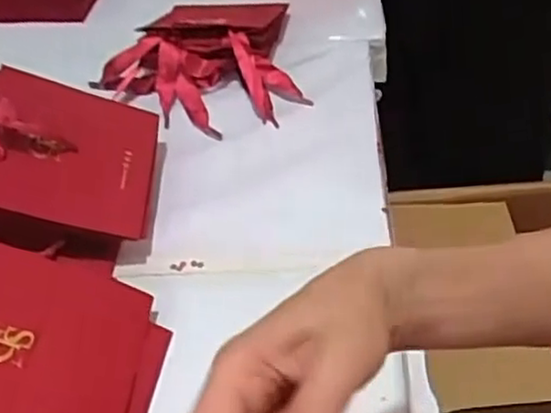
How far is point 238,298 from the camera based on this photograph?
1.887 feet

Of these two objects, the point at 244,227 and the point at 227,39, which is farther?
the point at 227,39

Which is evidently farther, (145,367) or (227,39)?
(227,39)

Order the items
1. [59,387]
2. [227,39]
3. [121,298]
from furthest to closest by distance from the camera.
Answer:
[227,39]
[121,298]
[59,387]

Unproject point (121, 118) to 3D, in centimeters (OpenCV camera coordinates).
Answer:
(-13.8, -8.0, 64.3)

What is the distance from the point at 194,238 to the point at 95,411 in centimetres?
17.1

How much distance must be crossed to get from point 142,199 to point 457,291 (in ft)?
1.069

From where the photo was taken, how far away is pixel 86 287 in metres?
0.529

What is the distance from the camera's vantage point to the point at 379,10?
0.837m

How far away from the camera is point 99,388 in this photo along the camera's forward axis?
495 millimetres

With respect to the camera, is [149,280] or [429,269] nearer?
[429,269]

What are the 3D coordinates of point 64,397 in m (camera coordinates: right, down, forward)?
(-0.139, 0.127, 0.480)

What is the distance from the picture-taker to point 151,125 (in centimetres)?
65.6

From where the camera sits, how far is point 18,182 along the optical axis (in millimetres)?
561

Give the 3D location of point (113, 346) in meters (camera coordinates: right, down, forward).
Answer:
(-0.116, 0.101, 0.518)

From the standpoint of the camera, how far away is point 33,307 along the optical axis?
50.0 centimetres

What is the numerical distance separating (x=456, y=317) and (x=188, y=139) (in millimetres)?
407

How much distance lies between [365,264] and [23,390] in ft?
0.844

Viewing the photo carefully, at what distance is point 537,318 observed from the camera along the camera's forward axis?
15.04 inches

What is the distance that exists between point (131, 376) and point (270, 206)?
7.58 inches

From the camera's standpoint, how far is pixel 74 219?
56.7 centimetres

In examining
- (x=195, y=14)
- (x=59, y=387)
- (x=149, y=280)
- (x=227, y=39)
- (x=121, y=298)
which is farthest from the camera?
(x=195, y=14)

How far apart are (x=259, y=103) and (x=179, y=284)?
220 millimetres
